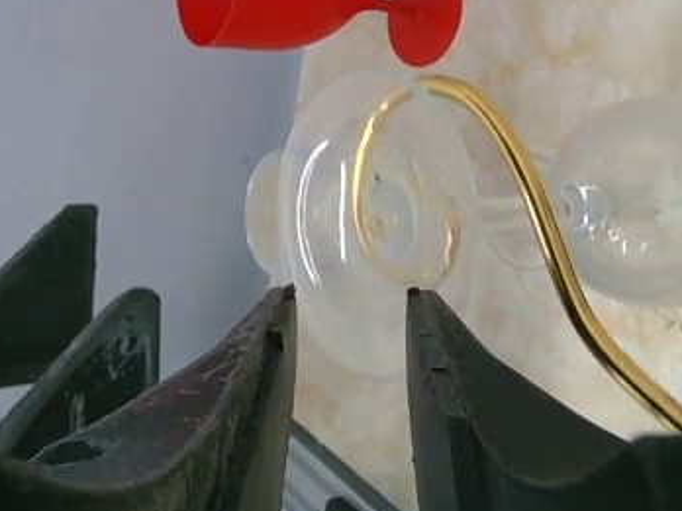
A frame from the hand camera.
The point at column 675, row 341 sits 38.7 cm from the camera.
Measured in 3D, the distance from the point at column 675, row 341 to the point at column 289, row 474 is 38.5 cm.
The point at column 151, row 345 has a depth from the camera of 24.0 cm.
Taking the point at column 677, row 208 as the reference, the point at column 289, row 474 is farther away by 29.1 cm.
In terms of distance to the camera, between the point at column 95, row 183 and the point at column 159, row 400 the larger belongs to the point at column 95, row 183.
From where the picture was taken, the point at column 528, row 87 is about 45.4 cm away.
